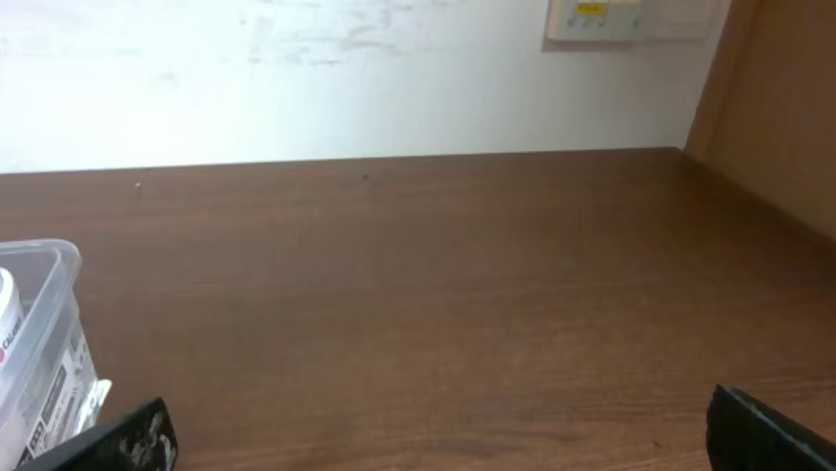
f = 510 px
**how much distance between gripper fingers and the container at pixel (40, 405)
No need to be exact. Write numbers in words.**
Twenty centimetres

